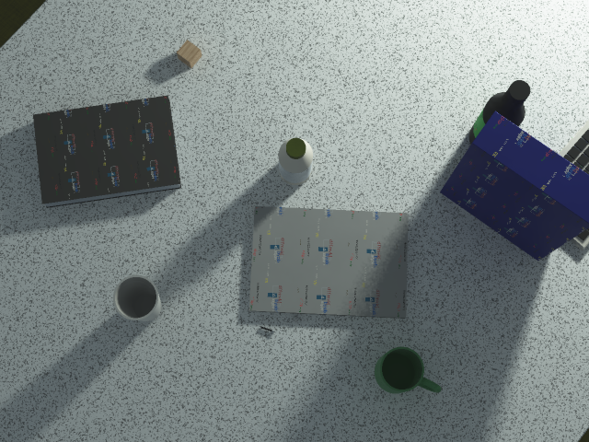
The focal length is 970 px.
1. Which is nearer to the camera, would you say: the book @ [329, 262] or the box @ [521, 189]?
The box
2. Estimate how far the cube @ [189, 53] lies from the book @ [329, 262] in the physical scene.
41 cm
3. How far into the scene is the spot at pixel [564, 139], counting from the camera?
160 cm
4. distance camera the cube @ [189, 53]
159 cm
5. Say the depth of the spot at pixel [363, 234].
155 cm
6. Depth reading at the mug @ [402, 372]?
151 cm
